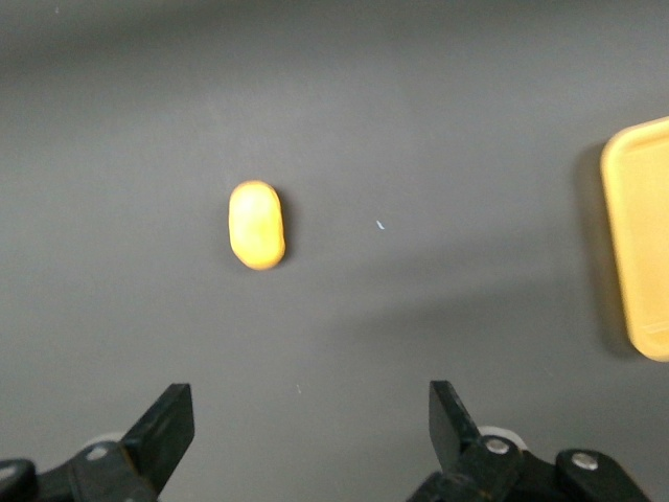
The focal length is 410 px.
**Question:** Fingertips to the potato: how far? Tell me briefly.
**Answer:** roughly 11 inches

